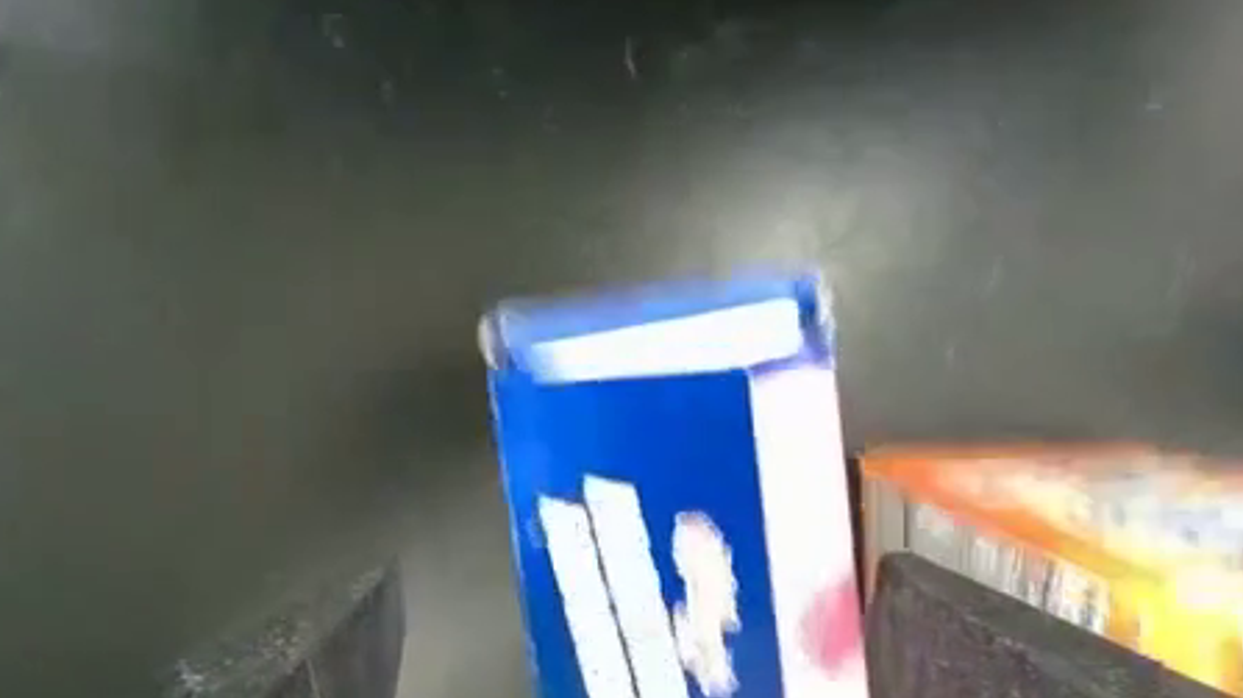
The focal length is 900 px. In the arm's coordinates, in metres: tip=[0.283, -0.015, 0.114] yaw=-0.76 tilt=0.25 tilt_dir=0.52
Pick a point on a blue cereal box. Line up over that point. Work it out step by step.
Blue cereal box: at (691, 579)
Going straight down, the gripper lands at: (644, 590)
Gap right in the picture ≈ 0.004 m
Gap up in the picture ≈ 0.005 m
Picture right, in the arm's axes = (cos(yaw), sin(yaw)) = (cos(-0.76), sin(-0.76)) = (0.725, -0.689)
Picture up, in the arm's axes = (-sin(yaw), cos(yaw)) = (0.689, 0.725)
Move = gap right · picture right + gap up · picture up = 0.004 · (0.725, -0.689) + 0.005 · (0.689, 0.725) = (0.006, 0.001) m
New position = tip + move = (0.283, -0.015) + (0.006, 0.001) = (0.289, -0.014) m
Length of the move = √(0.006² + 0.001²) = 0.006 m
Lined up to begin with (within 0.02 m)? 0.006 < 0.02, so yes
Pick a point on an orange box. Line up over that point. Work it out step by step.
Orange box: at (1169, 552)
Going straight down, the gripper lands at: (644, 590)
Gap right in the picture ≈ 0.089 m
Gap up in the picture ≈ -0.004 m
Picture right, in the arm's axes = (cos(yaw), sin(yaw)) = (cos(-0.76), sin(-0.76)) = (0.725, -0.689)
Picture up, in the arm's axes = (-sin(yaw), cos(yaw)) = (0.689, 0.725)
Move = gap right · picture right + gap up · picture up = 0.089 · (0.725, -0.689) + (-0.004) · (0.689, 0.725) = (0.062, -0.064) m
New position = tip + move = (0.283, -0.015) + (0.062, -0.064) = (0.345, -0.079) m
Length of the move = √(0.062² + (-0.064)²) = 0.089 m
Lined up to begin with (within 0.02 m)? 0.089 ≥ 0.02, so no
